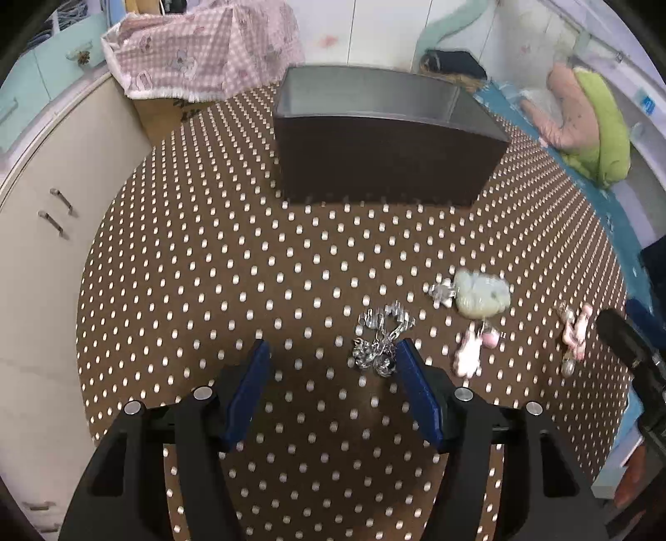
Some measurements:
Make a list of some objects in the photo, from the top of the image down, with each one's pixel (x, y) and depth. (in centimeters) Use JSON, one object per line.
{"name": "cardboard box", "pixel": [158, 117], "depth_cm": 63.2}
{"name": "dark brown box", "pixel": [345, 133], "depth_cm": 12.0}
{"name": "silver chain bracelet", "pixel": [379, 353], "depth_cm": 13.1}

